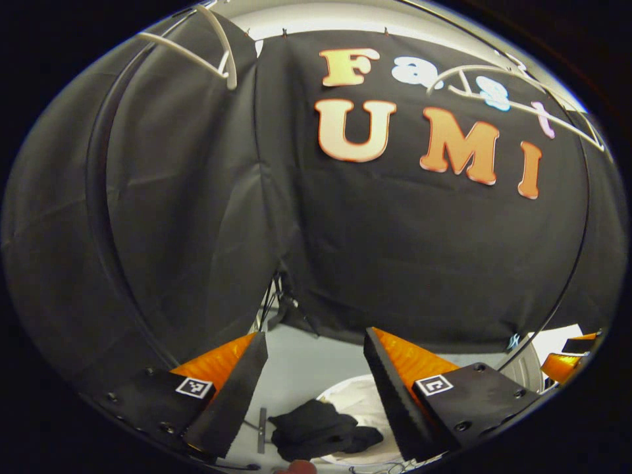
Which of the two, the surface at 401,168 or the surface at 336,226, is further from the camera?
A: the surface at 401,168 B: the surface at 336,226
B
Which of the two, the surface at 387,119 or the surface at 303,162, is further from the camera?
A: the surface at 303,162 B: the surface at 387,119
A
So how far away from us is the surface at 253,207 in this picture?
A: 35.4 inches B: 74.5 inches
A
